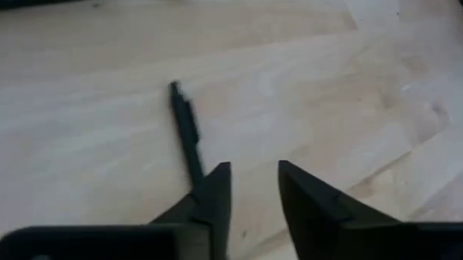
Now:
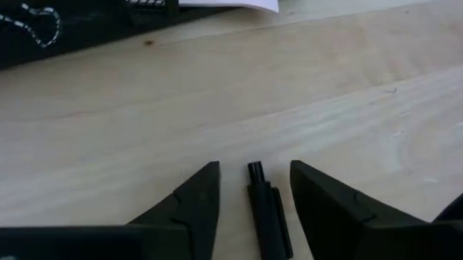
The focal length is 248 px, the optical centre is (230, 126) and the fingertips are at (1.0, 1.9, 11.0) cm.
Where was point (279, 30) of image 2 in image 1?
[192, 5]
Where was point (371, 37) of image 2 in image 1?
[259, 14]
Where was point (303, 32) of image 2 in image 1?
[209, 7]
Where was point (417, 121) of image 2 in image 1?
[287, 67]
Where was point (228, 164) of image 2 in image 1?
[154, 86]
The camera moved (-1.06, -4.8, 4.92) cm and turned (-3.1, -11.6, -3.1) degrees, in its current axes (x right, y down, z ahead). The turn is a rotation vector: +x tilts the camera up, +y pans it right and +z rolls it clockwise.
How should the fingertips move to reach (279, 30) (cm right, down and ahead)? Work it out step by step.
Match in image 1: (192, 5)
Lens distortion: small
With the camera's turn undone = (192, 5) rotated by (3.1, 11.6, 3.1) degrees = (249, -12)
Disparity in y = -12 - 30 = -42 px
Pixels from centre = -12 - 126 = -138 px
Depth = (focal length * move down - pixels from centre * move ahead) / disparity = (248 * (-4.8) - (-138) * 4.92) / (-42) = (-1190.4 - (-678.96)) / (-42) = -511.44 / (-42) = 12.2 cm
Right of the camera = (x - centre x) * depth / focal length = (279 - 230) * 12.2 / 248 = 2.4 cm
Down from the camera = (y - centre y) * depth / focal length = (30 - 126) * 12.2 / 248 = -4.7 cm
From the fingertips = (right, down, depth) - fingertips = (2.4, -4.7, 12.2) - (1.0, 1.9, 11.0) = (1.4, -6.6, 1.2) cm
Between the fingers? no
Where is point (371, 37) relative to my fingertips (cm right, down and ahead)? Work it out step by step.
Match in image 1: (259, 14)
Lens distortion: small
With the camera's turn undone = (259, 14) rotated by (3.1, 11.6, 3.1) degrees = (320, -5)
Disparity in x = 320 - 371 = -51 px
Pixels from centre = 320 - 230 = 90 px
Depth = (focal length * move right - pixels from centre * move ahead) / disparity = (248 * (-1.06) - 90 * 4.92) / (-51) = (-262.88 - 442.8) / (-51) = -705.68 / (-51) = 13.8 cm
Right of the camera: about 8.0 cm
Down from the camera: about -5.0 cm
From the fingertips = (right, down, depth) - fingertips = (8.0, -5.0, 13.8) - (1.0, 1.9, 11.0) = (7.0, -6.9, 2.8) cm
Between the fingers? no
